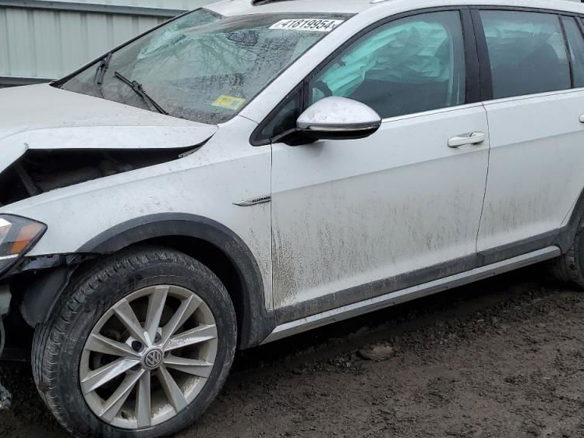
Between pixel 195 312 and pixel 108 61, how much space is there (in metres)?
1.90

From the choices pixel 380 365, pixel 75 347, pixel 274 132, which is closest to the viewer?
pixel 75 347

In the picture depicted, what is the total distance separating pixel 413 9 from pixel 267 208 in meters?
1.33

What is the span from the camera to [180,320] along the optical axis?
2.94 metres

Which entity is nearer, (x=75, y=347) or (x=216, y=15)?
(x=75, y=347)

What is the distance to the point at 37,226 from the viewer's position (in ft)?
8.48

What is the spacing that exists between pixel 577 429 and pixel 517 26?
2.12 metres

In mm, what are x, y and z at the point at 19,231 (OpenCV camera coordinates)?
(-908, 40, 2558)

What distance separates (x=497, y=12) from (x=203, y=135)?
1.95 meters

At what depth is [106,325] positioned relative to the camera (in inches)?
112

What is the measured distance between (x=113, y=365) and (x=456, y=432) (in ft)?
4.63

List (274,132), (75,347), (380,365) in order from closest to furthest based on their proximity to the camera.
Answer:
(75,347), (274,132), (380,365)

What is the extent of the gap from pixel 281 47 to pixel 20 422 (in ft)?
6.41

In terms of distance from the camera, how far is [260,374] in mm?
3649

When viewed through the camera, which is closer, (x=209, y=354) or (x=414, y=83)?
(x=209, y=354)

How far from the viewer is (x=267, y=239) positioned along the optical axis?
3172mm

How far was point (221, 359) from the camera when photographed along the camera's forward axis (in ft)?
10.1

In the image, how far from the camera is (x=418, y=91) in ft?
12.2

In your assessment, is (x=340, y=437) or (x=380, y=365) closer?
(x=340, y=437)

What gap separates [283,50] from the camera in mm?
3492

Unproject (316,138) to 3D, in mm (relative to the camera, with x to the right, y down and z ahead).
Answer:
(96, -327, 3171)

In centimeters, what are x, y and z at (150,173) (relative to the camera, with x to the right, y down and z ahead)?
(-53, -17, 289)

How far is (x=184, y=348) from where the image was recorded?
10.1 feet
